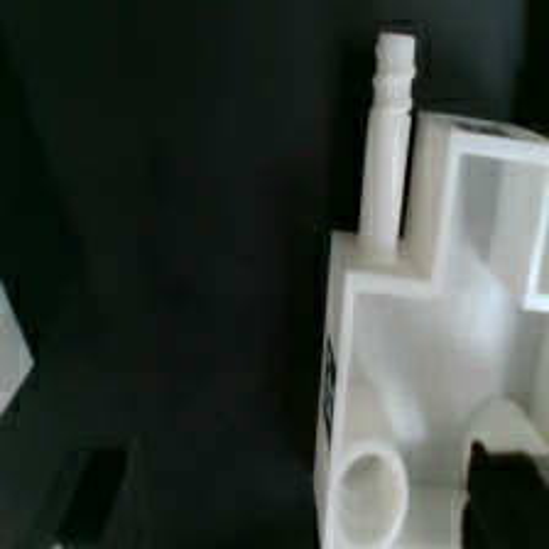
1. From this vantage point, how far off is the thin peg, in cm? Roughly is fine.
14 centimeters
